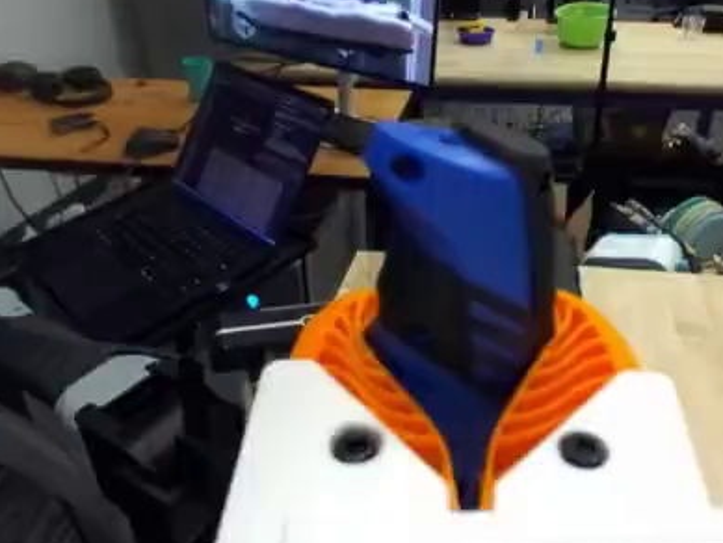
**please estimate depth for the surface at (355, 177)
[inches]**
Looks like 56.1 inches.

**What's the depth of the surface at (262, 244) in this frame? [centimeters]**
Roughly 93.4 centimeters from the viewpoint.

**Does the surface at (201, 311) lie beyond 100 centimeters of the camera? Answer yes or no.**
no

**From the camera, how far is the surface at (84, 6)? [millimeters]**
The depth is 3106 millimeters.

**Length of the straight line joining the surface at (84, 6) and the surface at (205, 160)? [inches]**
roughly 97.2 inches

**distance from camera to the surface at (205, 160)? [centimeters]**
Roughly 105.8 centimeters.

